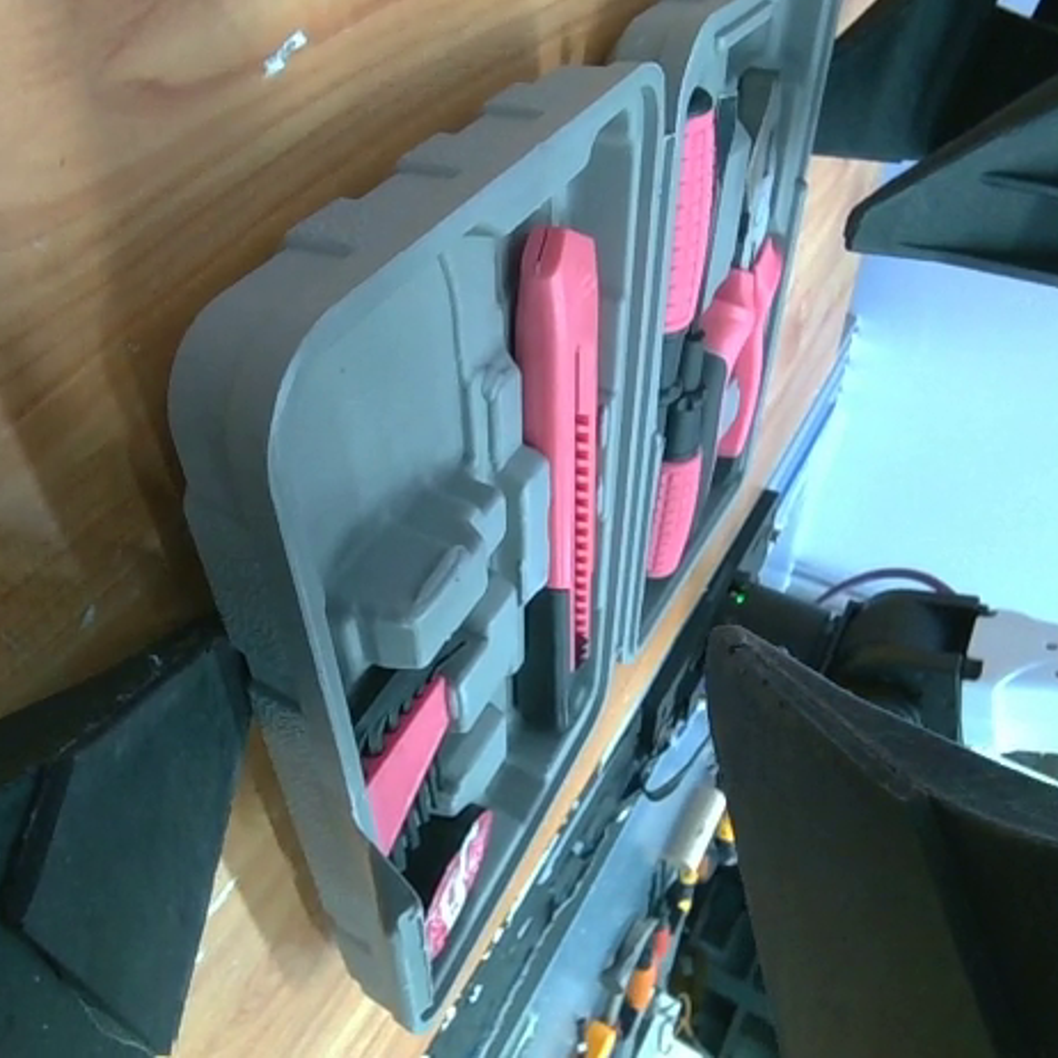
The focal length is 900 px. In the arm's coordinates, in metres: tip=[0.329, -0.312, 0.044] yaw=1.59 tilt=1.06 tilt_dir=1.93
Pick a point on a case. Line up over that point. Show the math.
Case: at (756, 14)
Spot straight below the gripper: (426, 606)
Gap right in the picture ≈ 0.135 m
Gap up in the picture ≈ 0.083 m
Picture right, in the arm's axes = (cos(yaw), sin(yaw)) = (cos(1.59), sin(1.59)) = (-0.019, 1.000)
Picture up, in the arm's axes = (-sin(yaw), cos(yaw)) = (-1.000, -0.019)
Move = gap right × picture right + gap up × picture up = 0.135 × (-0.019, 1.000) + 0.083 × (-1.000, -0.019) = (-0.086, 0.133) m
Target = tip + move = (0.329, -0.312) + (-0.086, 0.133) = (0.243, -0.179) m
Length of the move = √((-0.086)² + 0.133²) = 0.158 m
Lined up before the move (within 0.02 m)? 0.158 ≥ 0.02, so no
